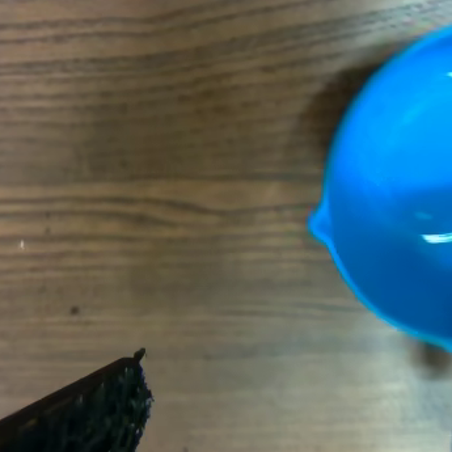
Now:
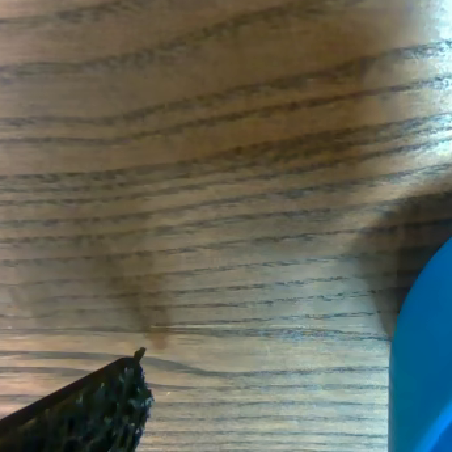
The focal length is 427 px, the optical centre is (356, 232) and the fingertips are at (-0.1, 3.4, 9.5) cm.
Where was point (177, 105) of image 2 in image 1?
[195, 9]
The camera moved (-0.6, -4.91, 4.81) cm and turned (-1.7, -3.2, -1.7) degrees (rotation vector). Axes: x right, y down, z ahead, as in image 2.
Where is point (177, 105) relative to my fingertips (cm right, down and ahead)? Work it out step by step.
In image 1: (195, 9)
Lens distortion: small
Without the rotation = (195, 9) rotated by (1.7, 3.2, 1.7) degrees = (226, -7)
Parallax in y = -7 - 105 = -112 px
Pixels from centre = -7 - 232 = -239 px
Depth = (focal length · move down - pixels from centre · move ahead) / parallax = (427 · (-4.91) - (-239) · 4.81) / (-112) = (-2096.57 - (-1149.59)) / (-112) = -946.98 / (-112) = 8.5 cm
Right of the camera = (x - centre x) · depth / focal length = (177 - 356) · 8.5 / 427 = -3.6 cm
Down from the camera = (y - centre y) · depth / focal length = (105 - 232) · 8.5 / 427 = -2.5 cm
Offset = (right, down, depth) - fingertips = (-3.6, -2.5, 8.5) - (-0.1, 3.4, 9.5) = (-3.5, -5.9, -1.0) cm
If I closed now, would that point be between the fingertips? no
